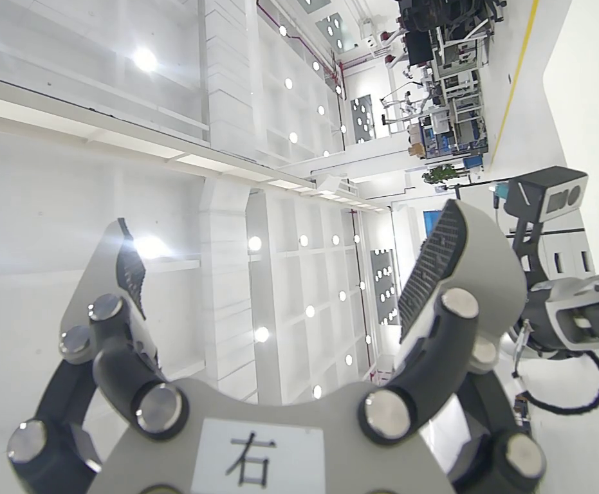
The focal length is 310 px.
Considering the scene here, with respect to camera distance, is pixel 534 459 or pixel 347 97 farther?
pixel 347 97

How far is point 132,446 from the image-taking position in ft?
0.220

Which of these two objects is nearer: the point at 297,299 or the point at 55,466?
the point at 55,466

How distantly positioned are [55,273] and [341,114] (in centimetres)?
701.7

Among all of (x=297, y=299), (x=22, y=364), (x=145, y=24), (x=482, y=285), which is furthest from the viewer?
(x=297, y=299)

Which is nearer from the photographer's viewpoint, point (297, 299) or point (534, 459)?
point (534, 459)

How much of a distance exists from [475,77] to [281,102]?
3335 mm

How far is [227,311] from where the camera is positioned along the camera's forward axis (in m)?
4.043

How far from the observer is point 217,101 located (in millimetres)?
3899

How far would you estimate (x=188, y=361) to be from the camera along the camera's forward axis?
3.837m

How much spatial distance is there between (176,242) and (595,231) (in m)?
3.828

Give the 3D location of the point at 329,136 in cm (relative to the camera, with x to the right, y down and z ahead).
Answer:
(75.4, -263.4, 722.2)

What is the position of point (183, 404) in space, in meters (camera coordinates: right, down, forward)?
(-0.026, 0.036, 0.072)

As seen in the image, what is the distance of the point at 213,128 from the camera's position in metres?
3.874

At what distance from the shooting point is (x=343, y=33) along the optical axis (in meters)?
6.738

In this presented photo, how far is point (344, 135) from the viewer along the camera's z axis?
762.2cm

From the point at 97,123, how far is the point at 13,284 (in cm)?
149.9

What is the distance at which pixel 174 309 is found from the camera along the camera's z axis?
3699 mm

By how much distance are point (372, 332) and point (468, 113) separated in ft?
17.019

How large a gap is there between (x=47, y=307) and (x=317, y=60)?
7.109 m

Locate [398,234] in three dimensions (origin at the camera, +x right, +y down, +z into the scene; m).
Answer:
(2.270, -0.328, 7.444)

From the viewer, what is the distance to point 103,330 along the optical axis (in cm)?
9.3

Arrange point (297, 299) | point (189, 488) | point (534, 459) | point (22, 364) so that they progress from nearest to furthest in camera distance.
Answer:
point (189, 488), point (534, 459), point (22, 364), point (297, 299)
